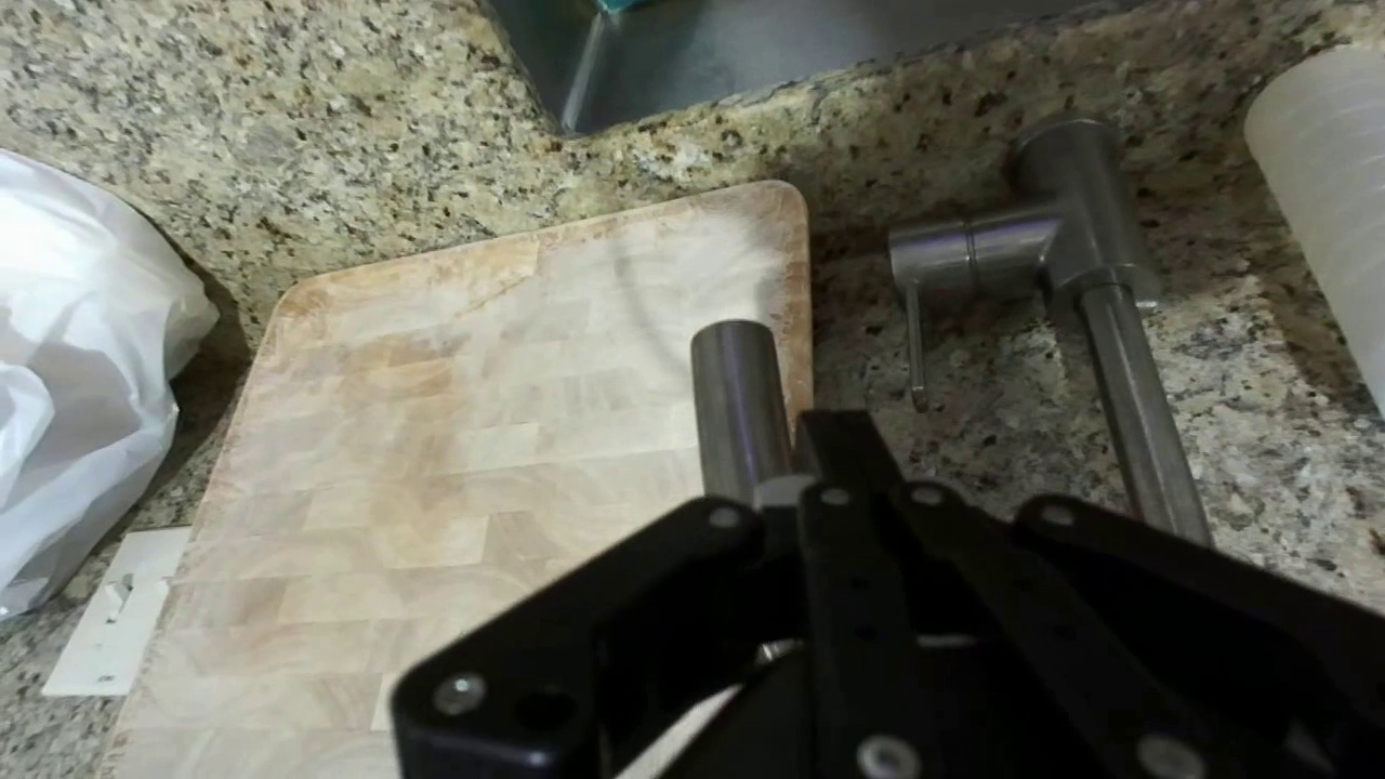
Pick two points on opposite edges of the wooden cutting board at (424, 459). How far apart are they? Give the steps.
Physical span ≈ 43.8 cm
Edge pixels: (113, 738), (726, 189)
Span in pixels = √((726 − 113)² + (738 − 189)²) = 823 px
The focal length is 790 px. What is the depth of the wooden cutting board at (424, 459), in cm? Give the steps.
Depth = focal length × physical span / span in pixels = 790 × 43.8 / 823 = 42.0 cm
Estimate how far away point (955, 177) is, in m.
0.443
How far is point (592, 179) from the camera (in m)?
0.466
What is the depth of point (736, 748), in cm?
8.1
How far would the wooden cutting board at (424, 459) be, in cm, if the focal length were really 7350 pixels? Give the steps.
Depth = focal length × physical span / span in pixels = 7350 × 43.8 / 823 = 391.2 cm
